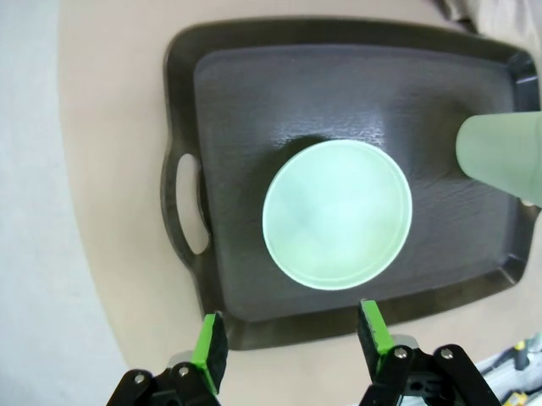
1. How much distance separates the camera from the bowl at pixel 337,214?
Around 25.9 centimetres.
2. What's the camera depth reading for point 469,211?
Point 469,211 sits about 32.0 centimetres away.
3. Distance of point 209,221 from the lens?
About 26.3 centimetres from the camera.
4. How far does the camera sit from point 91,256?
Close to 25.0 centimetres.
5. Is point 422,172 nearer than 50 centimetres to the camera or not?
yes
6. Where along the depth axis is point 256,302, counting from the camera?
Somewhere near 29.0 centimetres.
